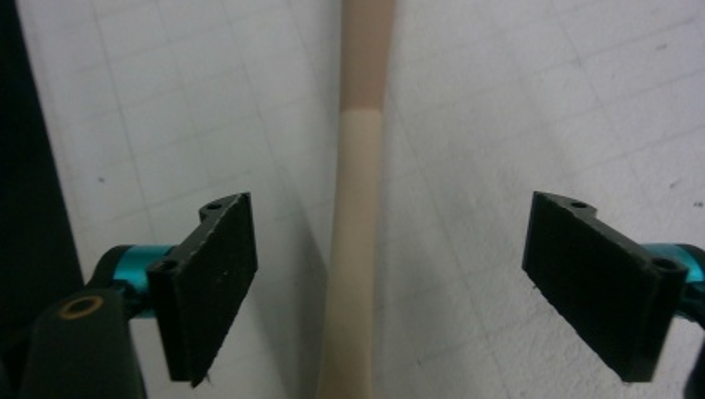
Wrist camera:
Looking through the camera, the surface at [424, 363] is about 118 millimeters away.
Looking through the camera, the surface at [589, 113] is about 130 millimeters away.
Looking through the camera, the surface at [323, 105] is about 131 millimeters away.
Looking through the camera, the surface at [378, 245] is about 124 millimeters away.
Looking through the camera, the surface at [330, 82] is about 133 millimeters away.
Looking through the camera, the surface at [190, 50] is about 135 millimeters away.
